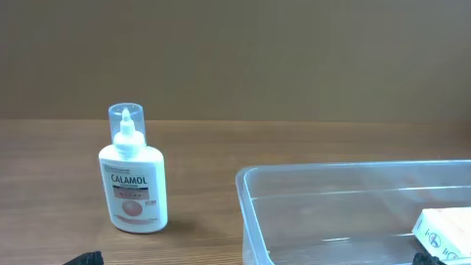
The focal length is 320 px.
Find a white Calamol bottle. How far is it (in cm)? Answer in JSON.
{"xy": [131, 160], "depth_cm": 29.4}
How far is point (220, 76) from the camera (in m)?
0.59
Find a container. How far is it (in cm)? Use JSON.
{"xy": [330, 213], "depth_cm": 34.0}
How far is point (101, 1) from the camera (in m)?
0.49
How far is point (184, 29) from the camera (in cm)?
53.7
